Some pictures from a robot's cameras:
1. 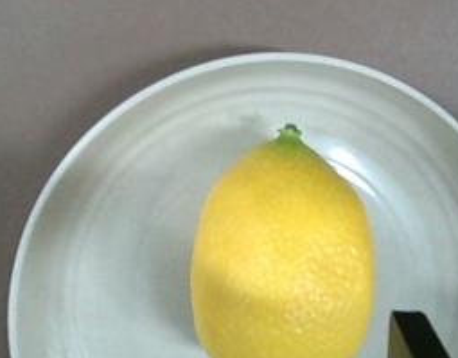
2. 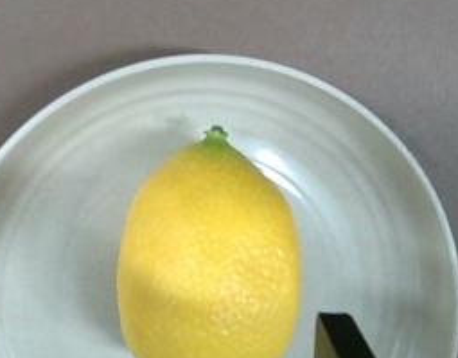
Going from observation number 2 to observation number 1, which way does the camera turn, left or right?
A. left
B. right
A
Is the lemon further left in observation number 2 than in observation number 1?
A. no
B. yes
B
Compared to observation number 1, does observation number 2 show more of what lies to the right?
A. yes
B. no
A
